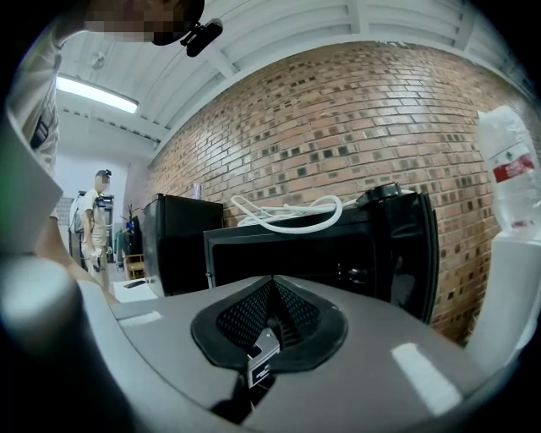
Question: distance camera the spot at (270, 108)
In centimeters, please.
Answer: 69.9 cm

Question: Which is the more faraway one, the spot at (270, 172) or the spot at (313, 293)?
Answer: the spot at (270, 172)

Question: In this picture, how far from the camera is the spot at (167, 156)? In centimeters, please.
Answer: 137.5 cm

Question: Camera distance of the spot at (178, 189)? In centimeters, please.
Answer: 109.9 cm

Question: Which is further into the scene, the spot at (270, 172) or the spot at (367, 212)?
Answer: the spot at (270, 172)

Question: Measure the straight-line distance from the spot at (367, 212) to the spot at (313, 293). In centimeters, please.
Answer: 12.2 cm

